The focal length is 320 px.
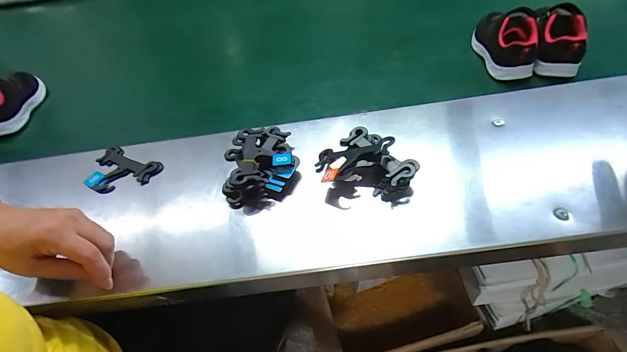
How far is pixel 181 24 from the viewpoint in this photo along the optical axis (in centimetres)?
122.4

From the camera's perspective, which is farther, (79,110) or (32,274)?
(79,110)

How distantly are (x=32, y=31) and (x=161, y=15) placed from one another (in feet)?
2.262

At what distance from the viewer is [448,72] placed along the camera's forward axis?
0.614m

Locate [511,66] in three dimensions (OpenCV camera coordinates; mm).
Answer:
(308, -170, 495)

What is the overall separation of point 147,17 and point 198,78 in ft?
0.955

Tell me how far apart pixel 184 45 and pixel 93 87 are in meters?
0.555

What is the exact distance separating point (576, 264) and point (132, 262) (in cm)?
76.6

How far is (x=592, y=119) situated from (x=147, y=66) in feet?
5.114

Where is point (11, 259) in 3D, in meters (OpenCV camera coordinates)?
(-0.271, 0.075, 0.286)

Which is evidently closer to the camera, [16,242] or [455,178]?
[16,242]

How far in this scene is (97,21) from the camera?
4.424 ft

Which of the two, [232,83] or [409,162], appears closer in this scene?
[409,162]

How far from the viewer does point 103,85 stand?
59.22 inches

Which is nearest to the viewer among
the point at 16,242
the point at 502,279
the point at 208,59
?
the point at 16,242

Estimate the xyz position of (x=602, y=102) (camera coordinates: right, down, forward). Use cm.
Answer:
(39.9, -10.1, 43.9)

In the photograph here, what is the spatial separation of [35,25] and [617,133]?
199.9cm

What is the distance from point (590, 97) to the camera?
0.439 metres

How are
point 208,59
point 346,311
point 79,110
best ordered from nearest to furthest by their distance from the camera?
point 346,311 → point 208,59 → point 79,110

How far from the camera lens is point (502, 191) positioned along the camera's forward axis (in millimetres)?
507

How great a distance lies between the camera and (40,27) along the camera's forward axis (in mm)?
1395

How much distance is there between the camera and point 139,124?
1625 mm

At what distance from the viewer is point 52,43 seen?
1424 mm
